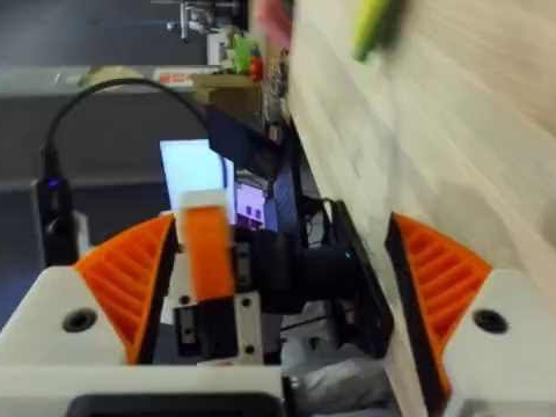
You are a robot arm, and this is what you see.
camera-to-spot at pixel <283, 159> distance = 37.6 in
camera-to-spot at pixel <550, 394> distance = 3.7 in
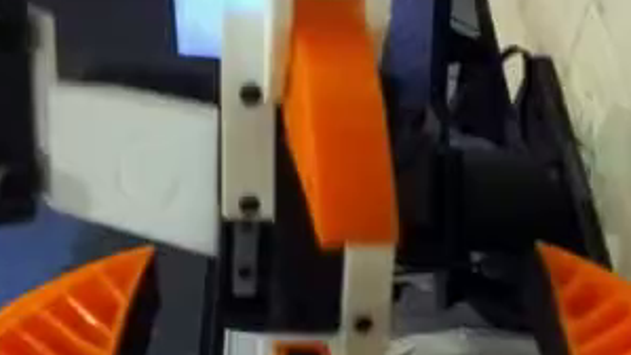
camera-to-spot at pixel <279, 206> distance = 10.9 in
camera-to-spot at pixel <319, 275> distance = 11.3 in
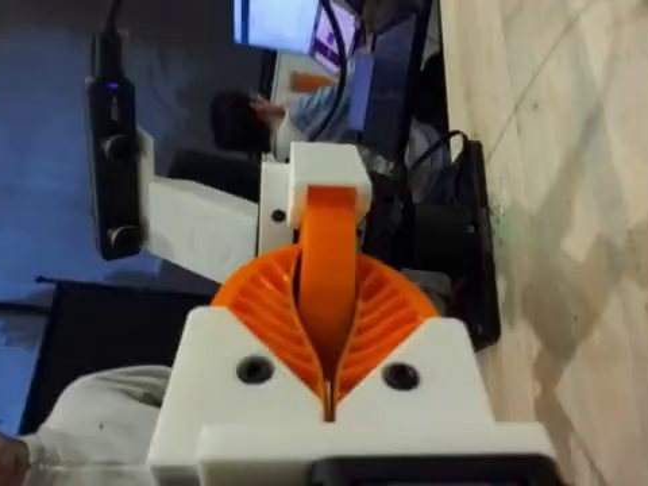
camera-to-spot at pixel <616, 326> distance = 10.7 in
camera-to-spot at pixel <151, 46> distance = 90.0 in
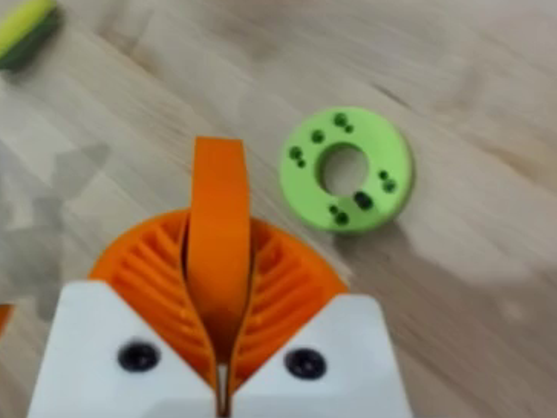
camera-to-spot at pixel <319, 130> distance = 15.7 in
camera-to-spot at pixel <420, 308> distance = 15.3 in
